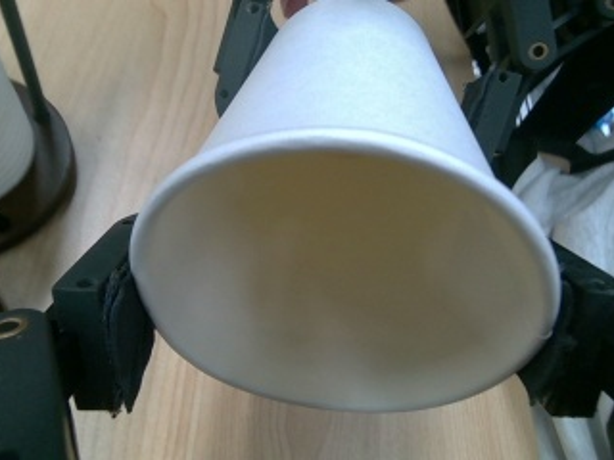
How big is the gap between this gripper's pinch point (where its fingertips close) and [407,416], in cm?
14.1

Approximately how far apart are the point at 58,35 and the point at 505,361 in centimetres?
29.7

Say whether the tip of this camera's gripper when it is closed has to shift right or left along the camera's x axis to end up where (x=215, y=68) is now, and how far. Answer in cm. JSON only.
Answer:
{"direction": "left", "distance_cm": 2.7}

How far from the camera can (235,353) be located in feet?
0.291

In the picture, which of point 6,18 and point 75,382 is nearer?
point 75,382

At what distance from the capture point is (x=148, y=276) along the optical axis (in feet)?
0.245

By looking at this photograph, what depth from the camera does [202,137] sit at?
248 mm

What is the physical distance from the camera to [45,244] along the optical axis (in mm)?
195

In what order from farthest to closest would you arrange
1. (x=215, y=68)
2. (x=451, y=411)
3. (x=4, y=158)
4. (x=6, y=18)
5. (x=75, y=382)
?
(x=451, y=411) > (x=4, y=158) > (x=6, y=18) > (x=215, y=68) > (x=75, y=382)

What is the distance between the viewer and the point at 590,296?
0.070 m

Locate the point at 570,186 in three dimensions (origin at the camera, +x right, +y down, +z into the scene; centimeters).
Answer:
(19.2, -3.2, 31.9)

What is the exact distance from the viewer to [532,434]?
0.231 meters

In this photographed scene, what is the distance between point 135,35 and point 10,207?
0.146m

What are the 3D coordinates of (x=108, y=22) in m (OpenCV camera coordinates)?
(-0.132, -0.138, 0.265)

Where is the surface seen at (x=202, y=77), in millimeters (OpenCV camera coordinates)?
(-69, -100, 267)

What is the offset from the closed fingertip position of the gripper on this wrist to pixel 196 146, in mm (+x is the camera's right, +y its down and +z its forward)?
(-66, -57, 130)

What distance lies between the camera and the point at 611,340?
0.072 meters

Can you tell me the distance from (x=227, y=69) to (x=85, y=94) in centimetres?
16.4

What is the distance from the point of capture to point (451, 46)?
35.4cm

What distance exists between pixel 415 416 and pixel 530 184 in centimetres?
19.5

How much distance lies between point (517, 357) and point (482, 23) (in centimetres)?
10.6

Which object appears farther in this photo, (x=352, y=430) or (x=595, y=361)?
(x=352, y=430)

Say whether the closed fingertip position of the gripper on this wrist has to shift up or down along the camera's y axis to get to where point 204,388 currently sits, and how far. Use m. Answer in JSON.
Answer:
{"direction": "down", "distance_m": 0.066}

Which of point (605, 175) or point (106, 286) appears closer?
point (106, 286)

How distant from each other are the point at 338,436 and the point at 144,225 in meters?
0.170

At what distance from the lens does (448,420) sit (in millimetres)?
219

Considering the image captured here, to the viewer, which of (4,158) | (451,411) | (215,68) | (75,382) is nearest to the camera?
(75,382)
